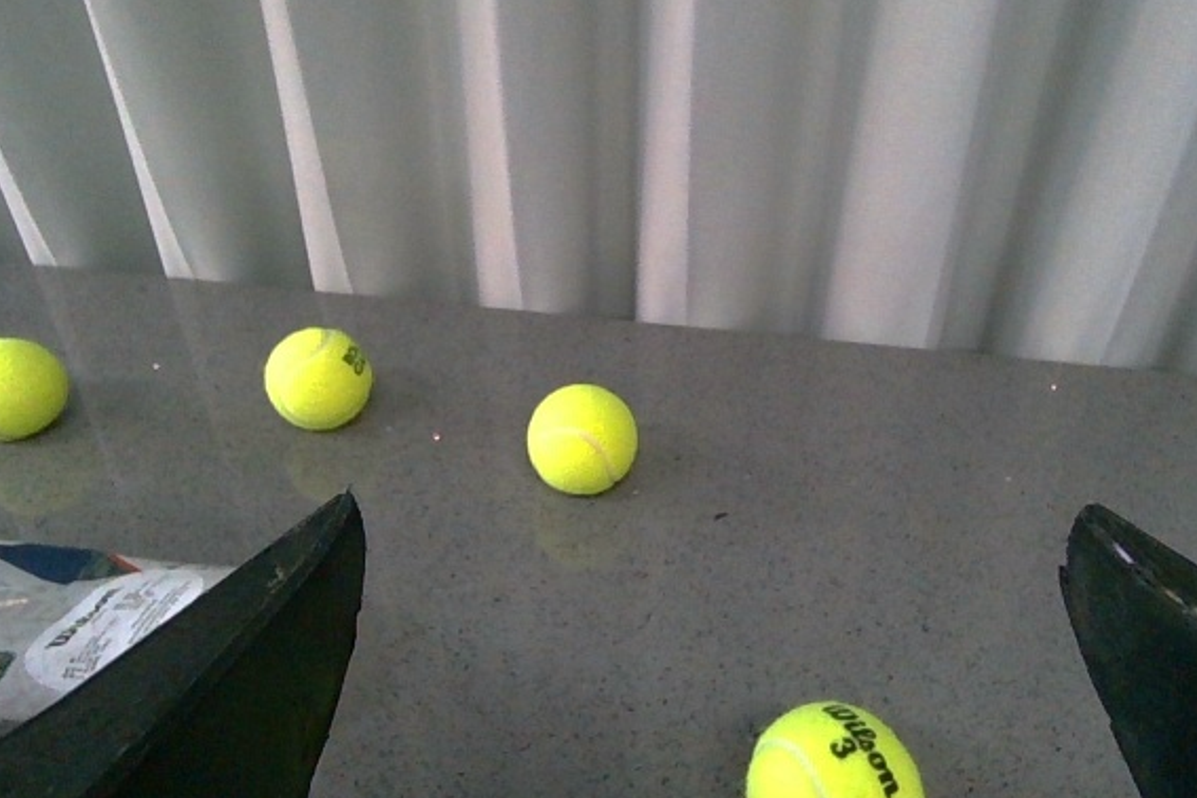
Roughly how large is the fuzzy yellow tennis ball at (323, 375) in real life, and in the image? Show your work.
Actual size ≈ 6.7 cm
Edge pixels: (275, 408), (361, 350)
Size in pixels = √((361 − 275)² + (408 − 350)²) = 104 px
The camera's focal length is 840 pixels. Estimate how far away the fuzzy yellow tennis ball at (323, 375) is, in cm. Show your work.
Distance from the camera = focal length × actual size ÷ size in pixels = 840 × 6.7 ÷ 104 = 54.1 cm
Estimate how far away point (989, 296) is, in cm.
70.5
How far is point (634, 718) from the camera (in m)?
0.39
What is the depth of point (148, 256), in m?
0.80
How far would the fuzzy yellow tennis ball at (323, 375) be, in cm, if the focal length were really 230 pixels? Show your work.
Distance from the camera = focal length × actual size ÷ size in pixels = 230 × 6.7 ÷ 104 = 14.8 cm
